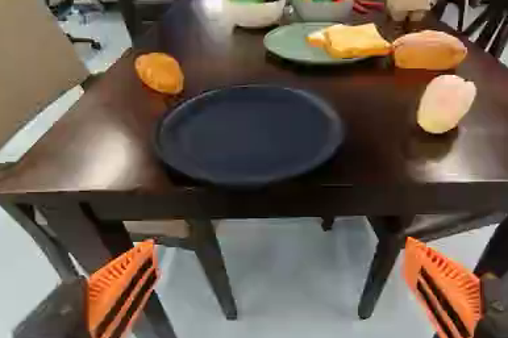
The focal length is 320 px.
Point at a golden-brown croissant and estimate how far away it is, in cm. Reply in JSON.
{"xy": [161, 72], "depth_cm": 52.1}
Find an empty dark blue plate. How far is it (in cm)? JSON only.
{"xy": [249, 134], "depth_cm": 42.0}
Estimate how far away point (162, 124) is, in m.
0.422
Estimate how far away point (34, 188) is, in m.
0.352
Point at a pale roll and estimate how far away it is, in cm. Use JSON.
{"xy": [446, 103], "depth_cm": 41.5}
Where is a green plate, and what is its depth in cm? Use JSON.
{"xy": [295, 51], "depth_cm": 66.4}
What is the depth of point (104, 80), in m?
0.573
